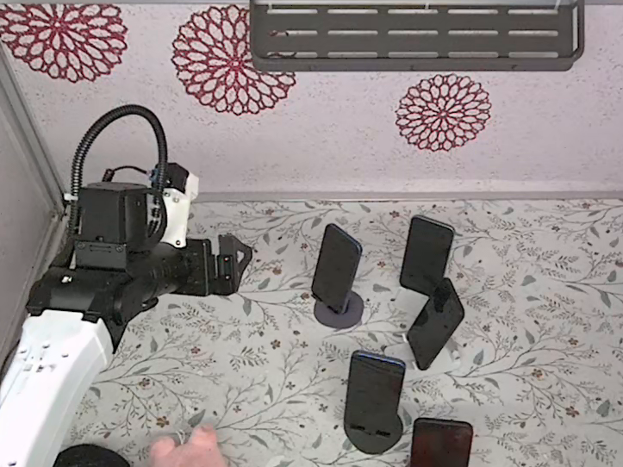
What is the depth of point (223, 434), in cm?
94.0
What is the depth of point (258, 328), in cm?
105.5
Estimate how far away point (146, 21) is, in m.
1.00
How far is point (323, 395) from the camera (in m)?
0.97
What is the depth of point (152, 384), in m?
0.99
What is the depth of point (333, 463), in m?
0.91
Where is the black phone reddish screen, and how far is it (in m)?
(440, 457), 0.788 m
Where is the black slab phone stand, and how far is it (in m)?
(370, 425), 0.889 m
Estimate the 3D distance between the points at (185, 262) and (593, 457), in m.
0.64
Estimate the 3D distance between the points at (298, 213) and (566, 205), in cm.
51.4
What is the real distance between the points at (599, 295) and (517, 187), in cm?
28.7
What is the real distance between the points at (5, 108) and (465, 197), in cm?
84.3
